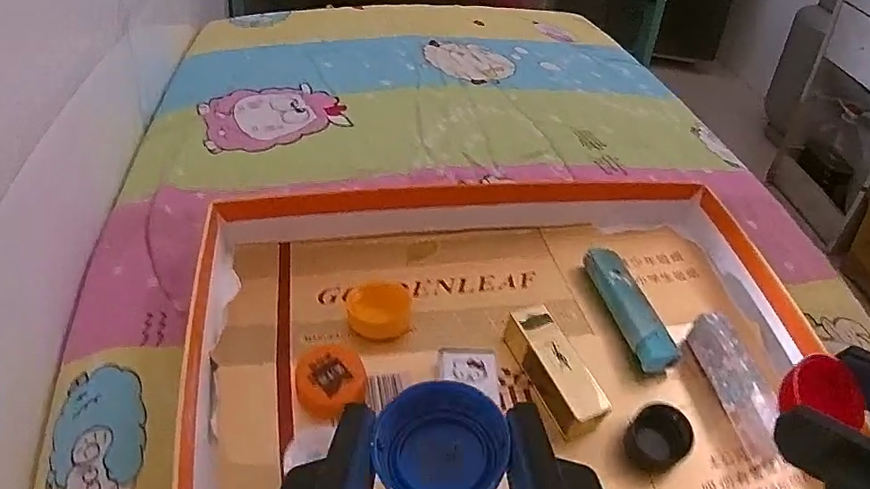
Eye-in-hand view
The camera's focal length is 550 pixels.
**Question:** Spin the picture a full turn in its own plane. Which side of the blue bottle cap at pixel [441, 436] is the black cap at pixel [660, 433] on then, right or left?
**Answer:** Right

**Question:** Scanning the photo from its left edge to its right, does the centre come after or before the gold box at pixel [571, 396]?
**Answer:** Before

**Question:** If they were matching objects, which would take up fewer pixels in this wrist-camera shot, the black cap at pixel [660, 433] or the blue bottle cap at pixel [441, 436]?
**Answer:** The black cap

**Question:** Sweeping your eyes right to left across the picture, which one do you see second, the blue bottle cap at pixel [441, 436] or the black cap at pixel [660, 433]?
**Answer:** The blue bottle cap

